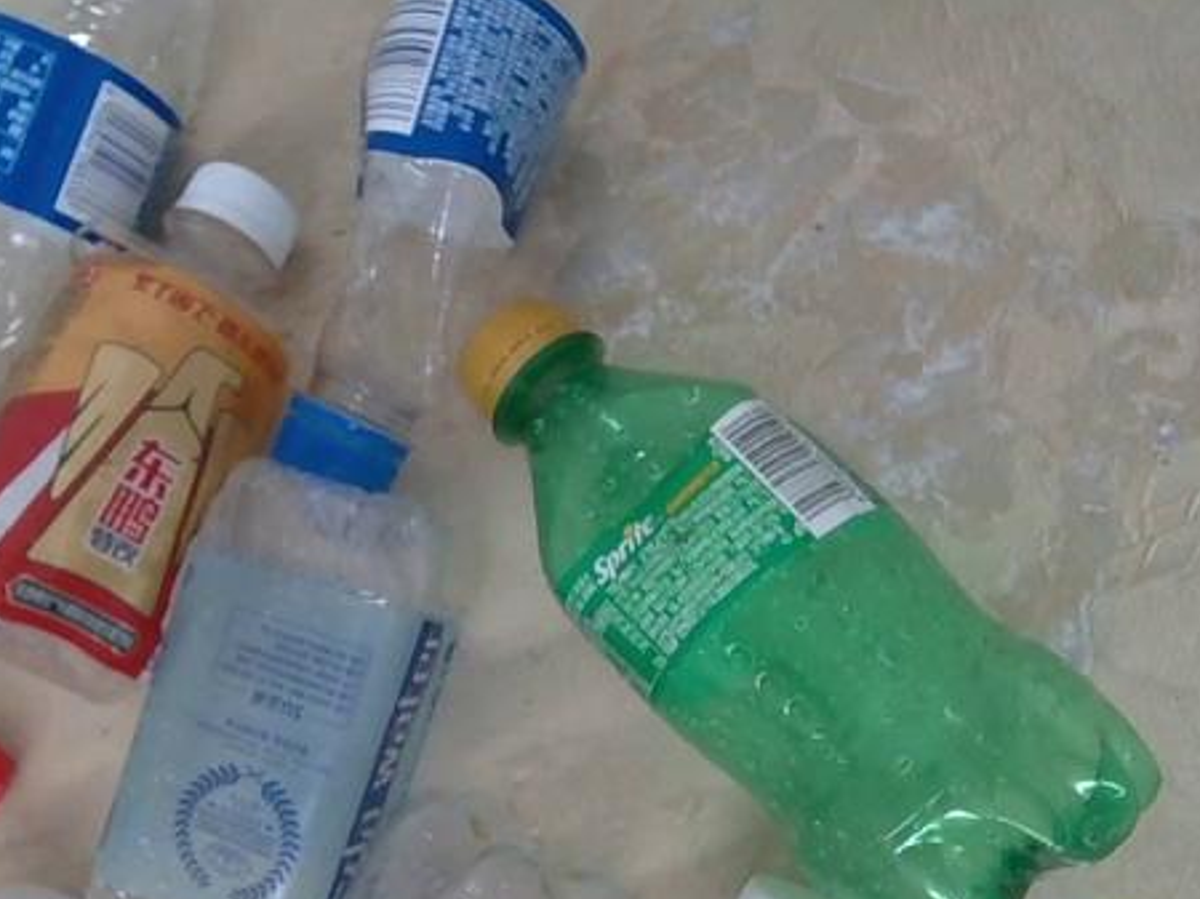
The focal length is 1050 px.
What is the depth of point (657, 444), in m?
0.209
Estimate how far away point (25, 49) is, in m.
0.248
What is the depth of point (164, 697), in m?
0.228
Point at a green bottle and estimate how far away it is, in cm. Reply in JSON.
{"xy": [937, 761], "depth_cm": 17.4}
